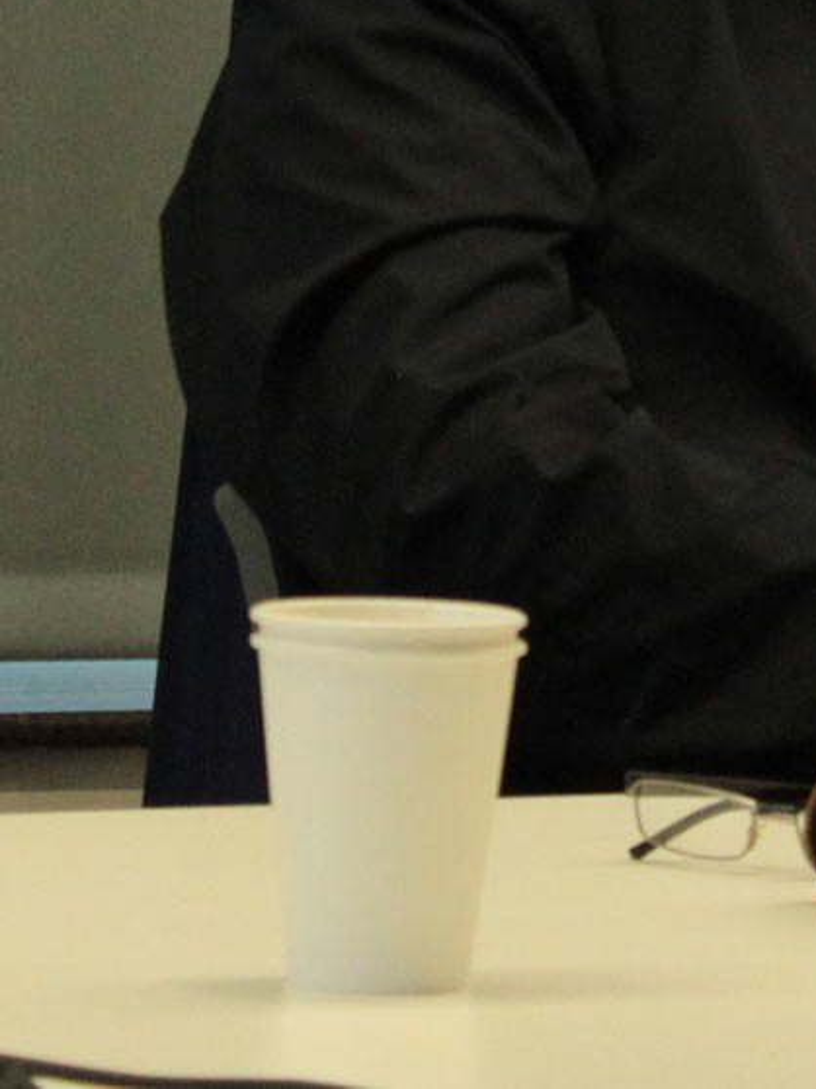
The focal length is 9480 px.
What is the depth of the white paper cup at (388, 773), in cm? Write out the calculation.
Edges: (388, 599), (388, 995)
Physical size ≈ 12.0 cm
Size in the image = 995 - 599 = 396 px
Distance = focal length * physical size / size in the image = 9480 * 12.0 / 396 = 287.3 cm
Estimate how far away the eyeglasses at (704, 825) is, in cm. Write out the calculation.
Edges: (630, 807), (801, 811)
Physical size ≈ 5.9 cm
Size in the image = sqrt((801 - 630)^2 + (811 - 807)^2) = 171 px
Distance = focal length * physical size / size in the image = 9480 * 5.9 / 171 = 327.1 cm
